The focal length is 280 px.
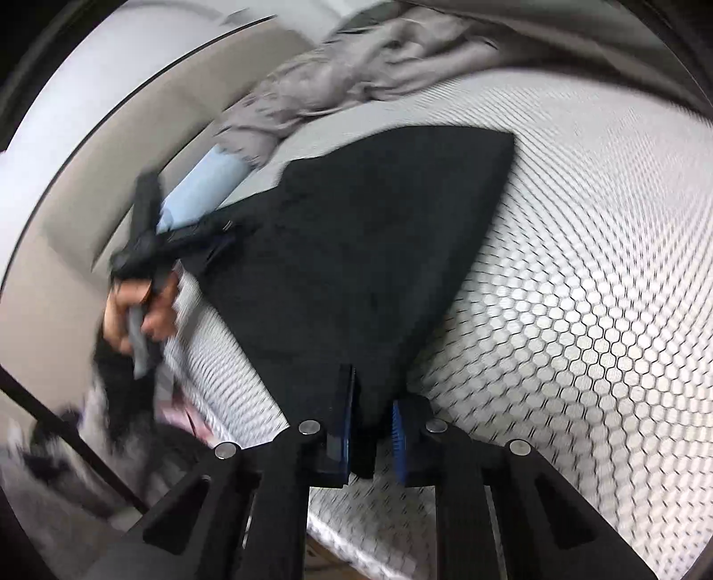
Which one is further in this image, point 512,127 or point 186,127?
point 186,127

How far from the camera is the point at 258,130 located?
2.503 feet

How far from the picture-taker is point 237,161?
2.582 ft

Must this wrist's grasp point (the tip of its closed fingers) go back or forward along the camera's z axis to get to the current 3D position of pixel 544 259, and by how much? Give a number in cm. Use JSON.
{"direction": "forward", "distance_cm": 3.3}

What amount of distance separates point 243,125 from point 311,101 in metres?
0.256

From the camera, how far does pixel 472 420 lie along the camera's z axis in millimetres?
134

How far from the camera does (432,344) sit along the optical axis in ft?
0.574

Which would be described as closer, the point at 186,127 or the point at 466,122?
the point at 466,122

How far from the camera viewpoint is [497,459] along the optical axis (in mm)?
63

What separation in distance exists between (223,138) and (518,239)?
1016 millimetres

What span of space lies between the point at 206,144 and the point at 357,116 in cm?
94.6

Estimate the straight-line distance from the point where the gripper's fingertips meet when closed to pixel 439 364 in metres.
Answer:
0.059

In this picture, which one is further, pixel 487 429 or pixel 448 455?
pixel 487 429

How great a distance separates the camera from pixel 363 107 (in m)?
0.639

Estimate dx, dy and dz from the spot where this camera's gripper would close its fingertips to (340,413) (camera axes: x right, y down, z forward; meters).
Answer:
(-0.009, 0.002, -0.044)

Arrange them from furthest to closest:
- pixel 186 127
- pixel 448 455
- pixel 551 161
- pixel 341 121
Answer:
pixel 186 127 > pixel 341 121 > pixel 551 161 > pixel 448 455

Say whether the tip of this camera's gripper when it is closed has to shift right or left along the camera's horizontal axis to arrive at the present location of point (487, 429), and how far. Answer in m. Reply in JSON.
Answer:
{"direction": "right", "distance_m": 0.067}

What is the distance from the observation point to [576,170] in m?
0.181

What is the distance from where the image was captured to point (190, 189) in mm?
753

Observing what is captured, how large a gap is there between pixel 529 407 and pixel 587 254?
0.378ft

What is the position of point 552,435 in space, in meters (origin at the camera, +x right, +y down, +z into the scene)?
(0.100, 0.073, 0.105)

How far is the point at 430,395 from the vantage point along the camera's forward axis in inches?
6.14

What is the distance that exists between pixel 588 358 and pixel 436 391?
9.7cm

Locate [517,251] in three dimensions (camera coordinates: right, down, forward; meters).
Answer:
(0.114, -0.035, 0.177)

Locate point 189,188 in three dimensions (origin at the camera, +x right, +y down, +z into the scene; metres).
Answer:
(-0.616, -0.388, 0.757)

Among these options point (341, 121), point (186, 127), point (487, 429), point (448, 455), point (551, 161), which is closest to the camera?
point (448, 455)

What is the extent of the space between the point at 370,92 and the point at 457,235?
0.686 metres
